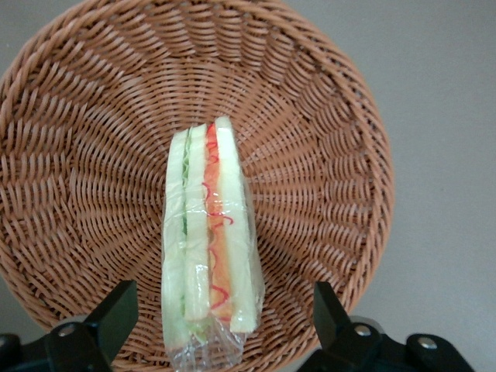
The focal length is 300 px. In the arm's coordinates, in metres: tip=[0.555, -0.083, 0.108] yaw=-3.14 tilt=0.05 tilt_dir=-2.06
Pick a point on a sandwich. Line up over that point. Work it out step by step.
Sandwich: pixel (207, 247)
Where the gripper would land: (227, 286)
Error right in the picture: about -0.011 m
Error up in the picture: about 0.022 m
Picture right, in the arm's axes = (cos(yaw), sin(yaw)) = (cos(-3.14), sin(-3.14)) = (-1.000, -0.002)
Picture up, in the arm's axes = (-sin(yaw), cos(yaw)) = (0.002, -1.000)
Move = error right * picture right + error up * picture up = -0.011 * (-1.000, -0.002) + 0.022 * (0.002, -1.000) = (0.011, -0.022) m
Target = tip + move = (0.555, -0.083) + (0.011, -0.022) = (0.566, -0.105) m
Distance to move = sqrt(0.011^2 + (-0.022)^2) = 0.025 m
Lined up to begin with (within 0.02 m)? 0.025 >= 0.02, so no
